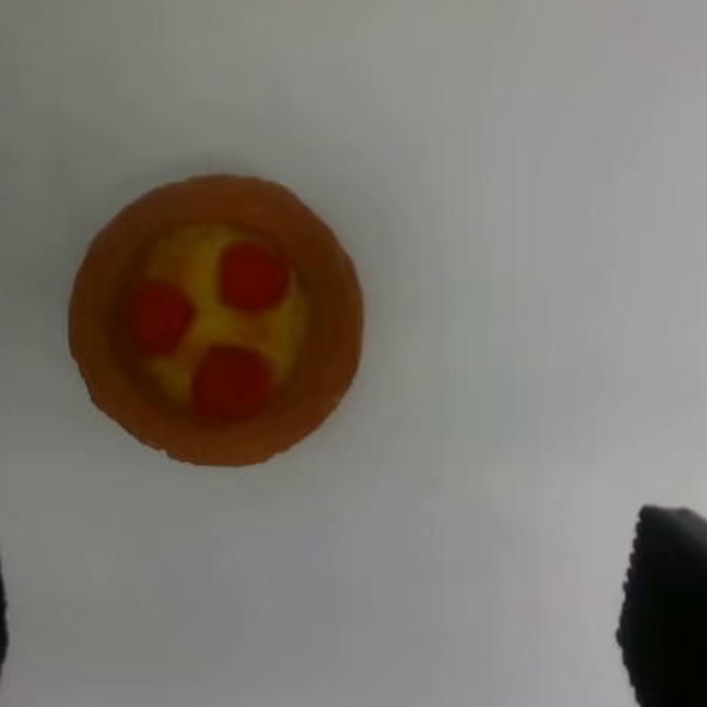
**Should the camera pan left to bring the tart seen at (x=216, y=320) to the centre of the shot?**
yes

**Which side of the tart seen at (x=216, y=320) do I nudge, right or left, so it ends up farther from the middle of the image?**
right

